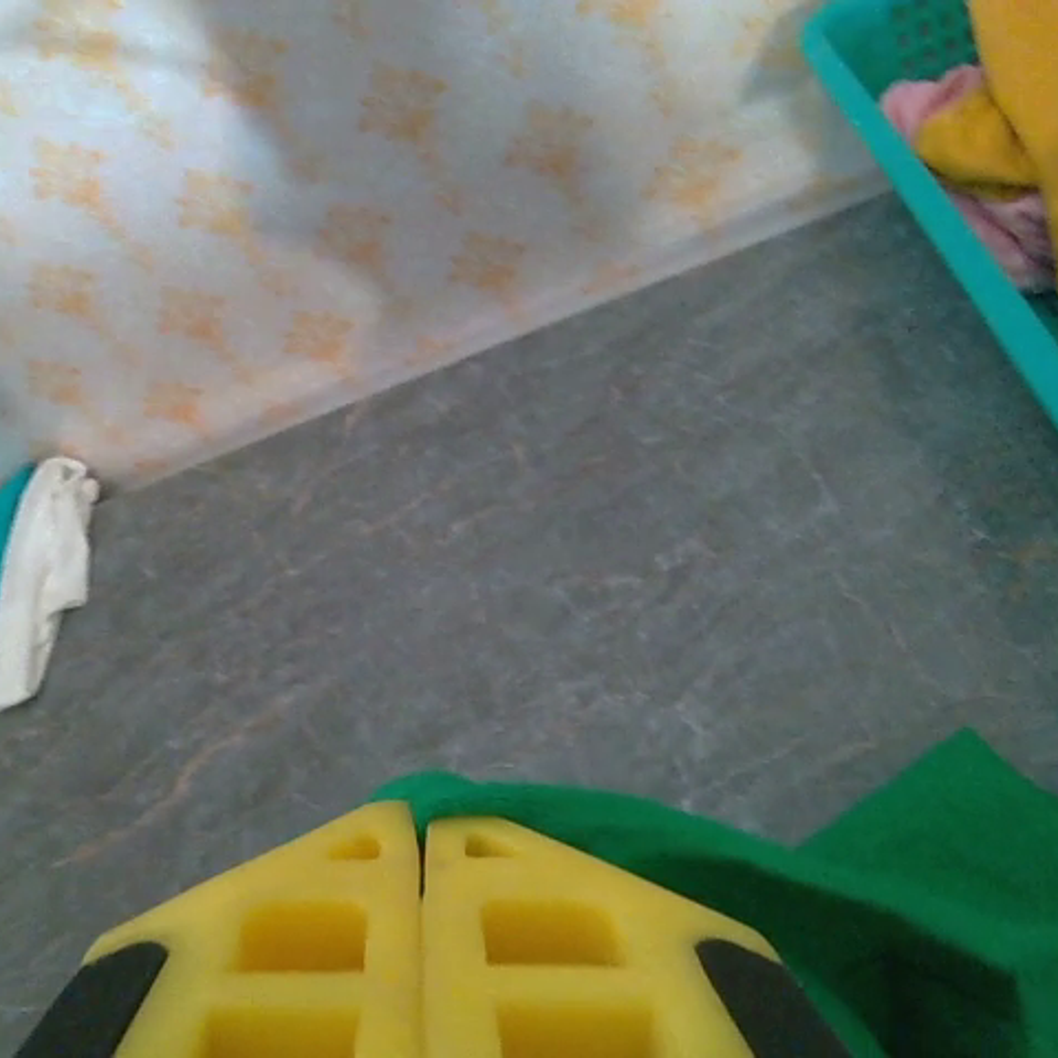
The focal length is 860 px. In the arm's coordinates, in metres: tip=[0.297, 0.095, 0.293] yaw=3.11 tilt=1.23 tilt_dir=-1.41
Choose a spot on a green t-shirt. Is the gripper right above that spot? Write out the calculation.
Green t-shirt: at (946, 851)
Where the gripper would land: below the image
Offset right in the image ≈ 0.057 m
Offset up in the image ≈ 0.074 m
Image right, in the arm's axes = (cos(yaw), sin(yaw)) = (cos(3.11), sin(3.11)) = (-1.000, 0.032)
Image up, in the arm's axes = (-sin(yaw), cos(yaw)) = (-0.032, -1.000)
Move = offset right × image right + offset up × image up = 0.057 × (-1.000, 0.032) + 0.074 × (-0.032, -1.000) = (-0.059, -0.072) m
Goal = tip + move = (0.297, 0.095) + (-0.059, -0.072) = (0.238, 0.023) m
Distance to move = √((-0.059)² + (-0.072)²) = 0.093 m
Lined up (within 0.02 m)? 0.093 ≥ 0.02, so no
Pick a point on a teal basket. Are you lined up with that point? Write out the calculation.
Teal basket: at (878, 131)
Where the gripper would land: below the image
Offset right in the image ≈ 0.139 m
Offset up in the image ≈ 0.346 m
Image right, in the arm's axes = (cos(yaw), sin(yaw)) = (cos(3.11), sin(3.11)) = (-1.000, 0.032)
Image up, in the arm's axes = (-sin(yaw), cos(yaw)) = (-0.032, -1.000)
Move = offset right × image right + offset up × image up = 0.139 × (-1.000, 0.032) + 0.346 × (-0.032, -1.000) = (-0.150, -0.342) m
Goal = tip + move = (0.297, 0.095) + (-0.150, -0.342) = (0.147, -0.247) m
Distance to move = √((-0.150)² + (-0.342)²) = 0.373 m
Lined up (within 0.02 m)? 0.373 ≥ 0.02, so no
